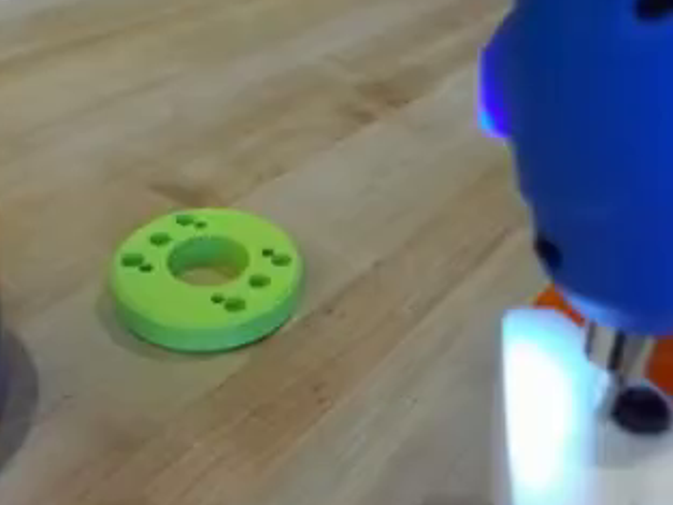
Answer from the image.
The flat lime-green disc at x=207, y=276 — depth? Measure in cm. 41 centimetres
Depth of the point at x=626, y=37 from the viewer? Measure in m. 0.07 metres
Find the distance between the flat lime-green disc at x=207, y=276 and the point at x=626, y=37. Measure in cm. 36 centimetres
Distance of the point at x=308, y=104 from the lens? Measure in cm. 56 centimetres
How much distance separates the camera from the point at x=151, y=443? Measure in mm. 337 millimetres
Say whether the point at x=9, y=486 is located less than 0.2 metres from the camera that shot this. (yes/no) no
